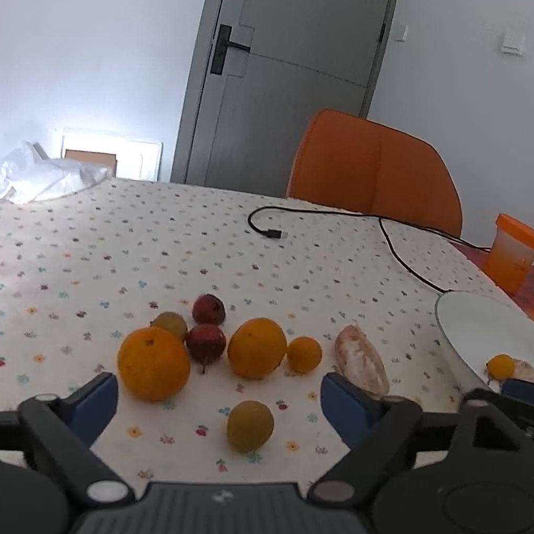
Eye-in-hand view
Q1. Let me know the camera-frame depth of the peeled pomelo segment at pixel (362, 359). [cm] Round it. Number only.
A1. 26

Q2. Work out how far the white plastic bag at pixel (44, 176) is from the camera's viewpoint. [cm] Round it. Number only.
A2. 41

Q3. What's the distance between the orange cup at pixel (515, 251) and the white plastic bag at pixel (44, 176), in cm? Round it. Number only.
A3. 68

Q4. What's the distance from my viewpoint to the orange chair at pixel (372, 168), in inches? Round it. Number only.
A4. 32

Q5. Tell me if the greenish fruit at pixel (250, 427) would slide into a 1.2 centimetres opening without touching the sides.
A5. no

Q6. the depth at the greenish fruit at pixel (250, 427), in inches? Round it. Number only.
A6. 8

